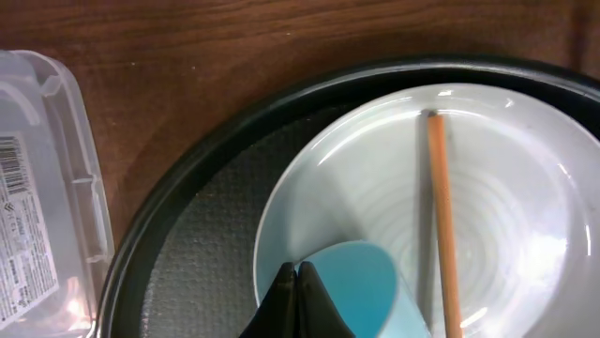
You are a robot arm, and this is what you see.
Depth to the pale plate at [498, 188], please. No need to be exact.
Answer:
about 0.16 m
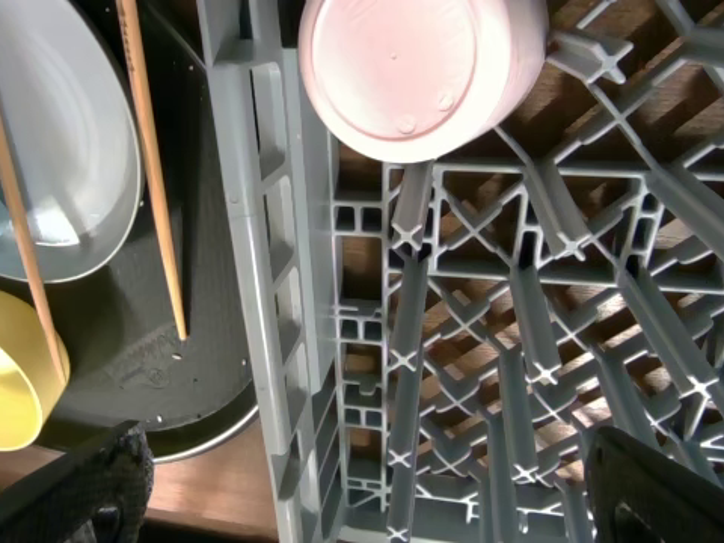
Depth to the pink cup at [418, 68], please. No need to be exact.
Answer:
about 0.13 m
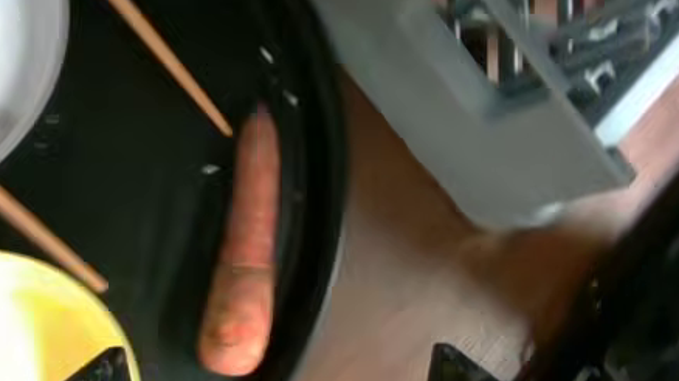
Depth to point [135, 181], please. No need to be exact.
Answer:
about 0.23 m
